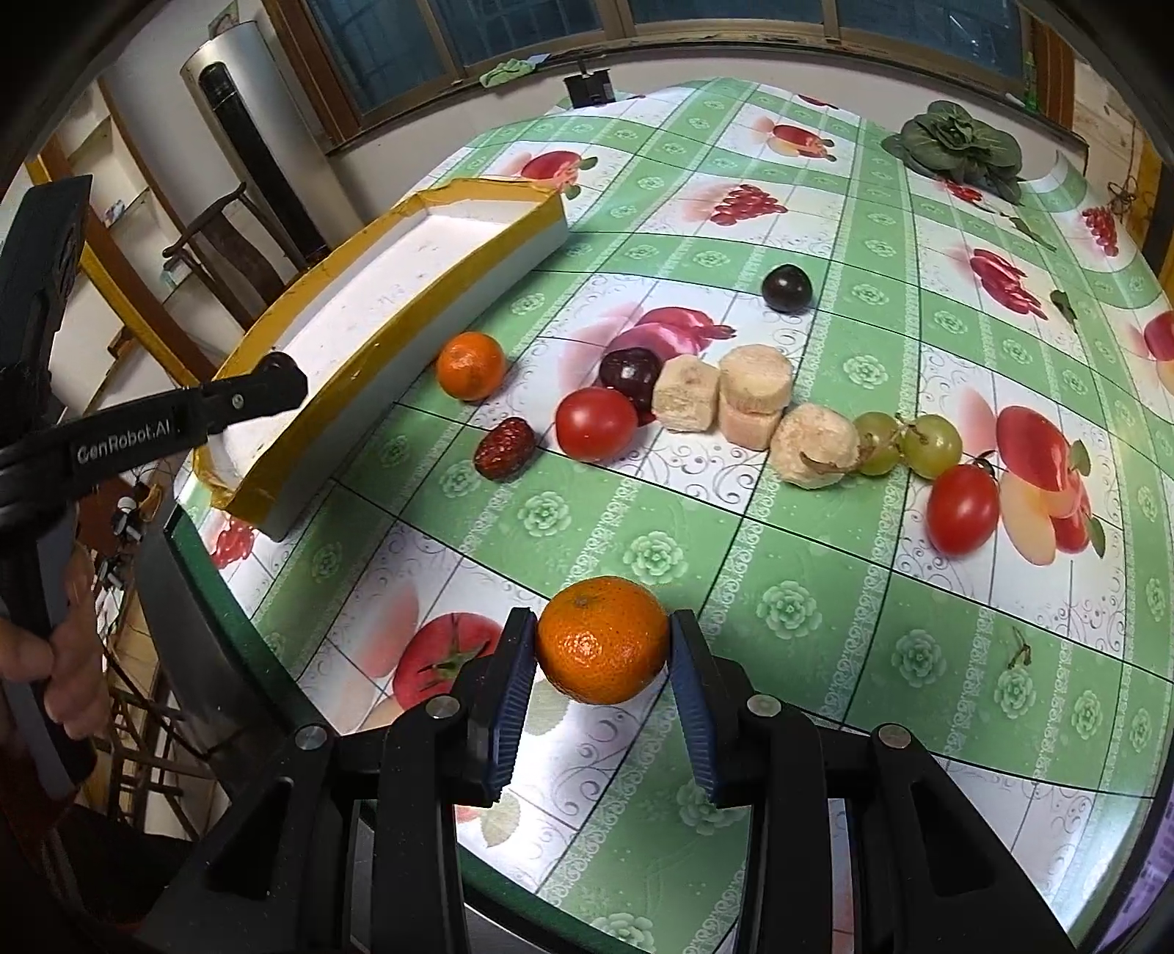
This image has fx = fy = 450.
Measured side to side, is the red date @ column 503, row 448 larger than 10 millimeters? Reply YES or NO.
YES.
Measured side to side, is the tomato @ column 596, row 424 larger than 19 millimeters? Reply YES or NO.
YES.
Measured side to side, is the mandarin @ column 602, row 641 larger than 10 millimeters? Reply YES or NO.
YES.
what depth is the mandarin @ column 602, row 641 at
4.1 inches.
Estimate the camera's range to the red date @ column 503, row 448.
The depth is 7.2 inches.
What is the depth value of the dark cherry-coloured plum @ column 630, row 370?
That's 7.2 inches.
